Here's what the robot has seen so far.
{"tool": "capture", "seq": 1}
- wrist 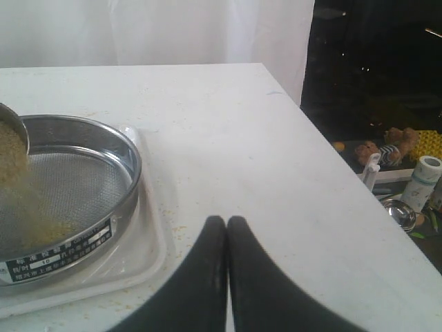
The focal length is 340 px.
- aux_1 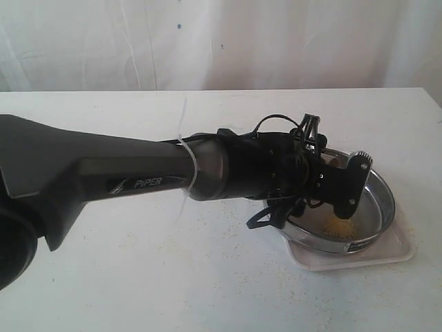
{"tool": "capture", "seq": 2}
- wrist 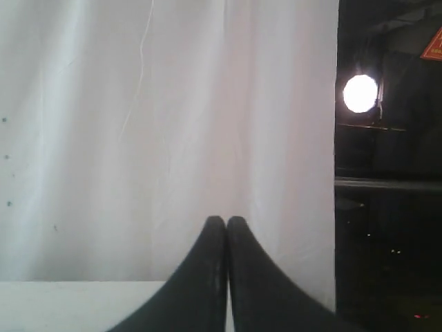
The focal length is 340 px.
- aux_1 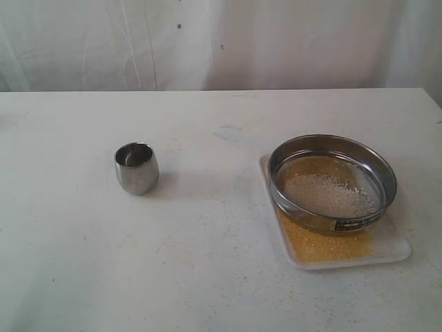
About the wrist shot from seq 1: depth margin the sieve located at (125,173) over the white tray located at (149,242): 7.1 cm
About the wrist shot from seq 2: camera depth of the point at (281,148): 79.8 cm
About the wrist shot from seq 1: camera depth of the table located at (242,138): 48.1 cm
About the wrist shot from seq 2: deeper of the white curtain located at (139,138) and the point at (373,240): the point at (373,240)
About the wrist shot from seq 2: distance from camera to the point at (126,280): 77.9 cm
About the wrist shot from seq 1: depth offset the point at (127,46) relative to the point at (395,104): -120.4 cm
